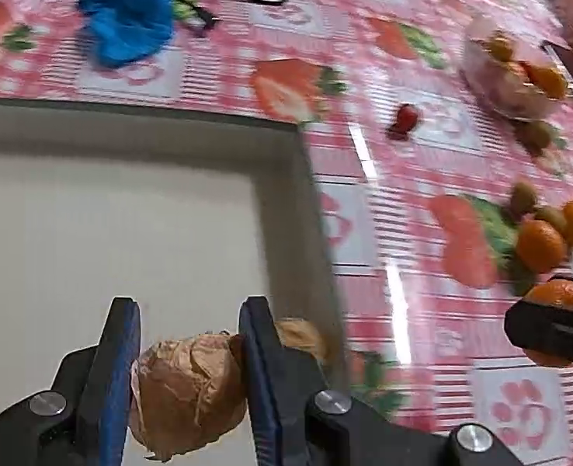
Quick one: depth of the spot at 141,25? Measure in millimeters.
About 342 mm
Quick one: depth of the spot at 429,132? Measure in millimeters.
About 364 mm
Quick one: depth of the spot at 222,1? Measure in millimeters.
About 409 mm
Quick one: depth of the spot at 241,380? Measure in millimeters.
About 104 mm
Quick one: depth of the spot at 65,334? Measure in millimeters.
About 198 mm
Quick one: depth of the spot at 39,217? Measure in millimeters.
About 228 mm
